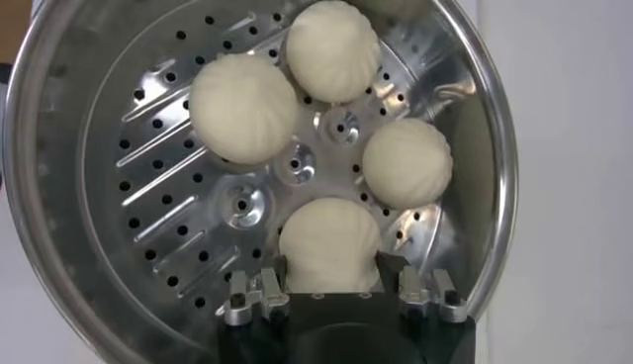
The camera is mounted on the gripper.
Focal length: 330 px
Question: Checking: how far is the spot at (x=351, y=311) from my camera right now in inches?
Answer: Approximately 6.0 inches

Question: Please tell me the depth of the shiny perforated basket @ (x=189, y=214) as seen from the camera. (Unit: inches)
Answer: Approximately 9.2 inches

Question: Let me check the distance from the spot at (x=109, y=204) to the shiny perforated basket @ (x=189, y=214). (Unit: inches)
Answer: Approximately 2.0 inches

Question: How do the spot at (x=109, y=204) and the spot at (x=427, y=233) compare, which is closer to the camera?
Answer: The spot at (x=109, y=204)

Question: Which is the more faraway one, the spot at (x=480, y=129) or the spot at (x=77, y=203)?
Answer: The spot at (x=480, y=129)

